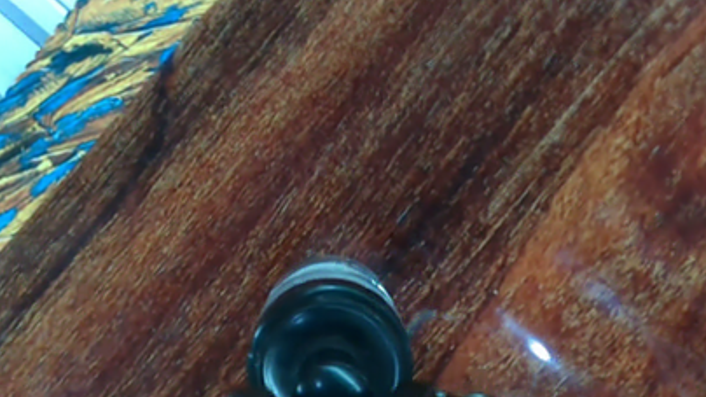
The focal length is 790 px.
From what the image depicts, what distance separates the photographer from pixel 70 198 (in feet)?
1.302

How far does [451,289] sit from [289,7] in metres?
0.166

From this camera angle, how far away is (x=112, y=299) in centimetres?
39.9

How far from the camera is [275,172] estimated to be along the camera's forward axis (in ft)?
1.316

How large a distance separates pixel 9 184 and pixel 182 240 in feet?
0.293

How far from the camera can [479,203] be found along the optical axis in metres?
0.407

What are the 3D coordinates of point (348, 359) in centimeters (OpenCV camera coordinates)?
(-0.1, 5.2, 25.6)

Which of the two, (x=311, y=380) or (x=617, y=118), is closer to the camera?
(x=311, y=380)

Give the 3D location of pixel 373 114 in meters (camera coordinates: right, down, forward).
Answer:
(0.010, -0.043, 0.403)

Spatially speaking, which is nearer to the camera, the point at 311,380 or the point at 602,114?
the point at 311,380

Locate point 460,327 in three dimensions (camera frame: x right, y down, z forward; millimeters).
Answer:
(55, 67, 408)

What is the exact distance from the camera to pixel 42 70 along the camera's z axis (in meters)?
0.387

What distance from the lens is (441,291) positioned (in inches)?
16.02

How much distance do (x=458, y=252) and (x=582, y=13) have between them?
0.451 feet

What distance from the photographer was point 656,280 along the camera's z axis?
41.1cm

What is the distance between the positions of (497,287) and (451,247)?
0.031 metres

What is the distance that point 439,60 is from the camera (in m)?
0.403

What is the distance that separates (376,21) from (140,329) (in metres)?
0.197

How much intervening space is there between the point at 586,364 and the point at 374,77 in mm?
184

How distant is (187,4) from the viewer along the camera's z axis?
1.302ft

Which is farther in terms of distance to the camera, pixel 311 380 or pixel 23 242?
pixel 23 242
